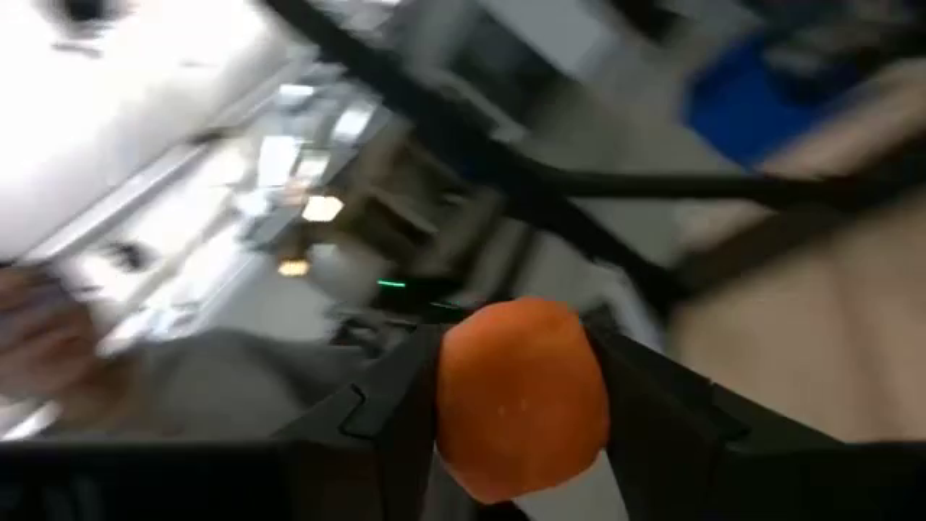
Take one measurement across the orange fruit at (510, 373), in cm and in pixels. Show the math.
Real size ~ 3.8 cm
Opposite edges: (492, 304), (541, 490)
Apparent size = sqrt((541 - 492)**2 + (490 - 304)**2) = 192 px
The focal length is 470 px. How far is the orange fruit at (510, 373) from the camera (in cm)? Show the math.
Distance = focal length * real size / apparent size = 470 * 3.8 / 192 = 9.3 cm
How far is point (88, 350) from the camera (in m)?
0.54
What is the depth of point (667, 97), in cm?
338.9
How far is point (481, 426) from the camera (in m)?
0.09
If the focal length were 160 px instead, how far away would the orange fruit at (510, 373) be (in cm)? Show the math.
Distance = focal length * real size / apparent size = 160 * 3.8 / 192 = 3.2 cm
